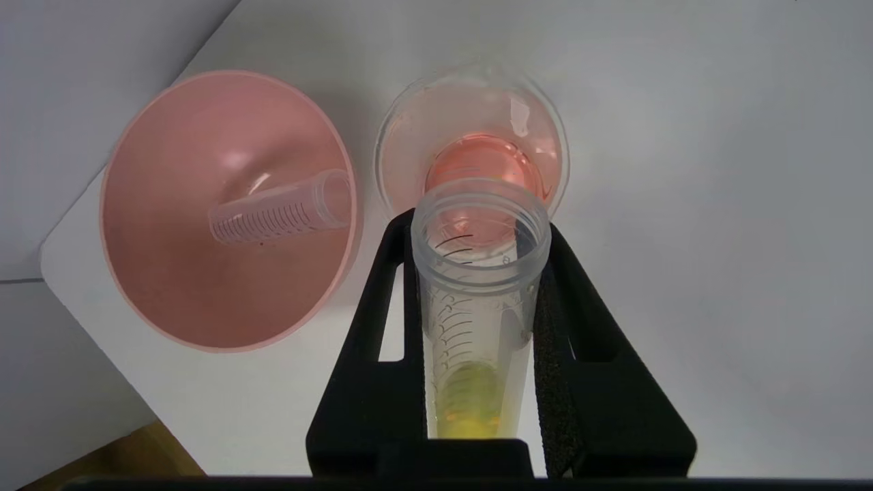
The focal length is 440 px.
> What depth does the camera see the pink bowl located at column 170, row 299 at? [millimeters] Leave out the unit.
255
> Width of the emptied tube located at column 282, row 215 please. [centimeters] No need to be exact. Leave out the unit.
3
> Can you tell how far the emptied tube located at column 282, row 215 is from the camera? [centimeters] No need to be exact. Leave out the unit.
25
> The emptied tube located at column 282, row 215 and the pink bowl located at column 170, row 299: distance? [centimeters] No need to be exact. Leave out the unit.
8
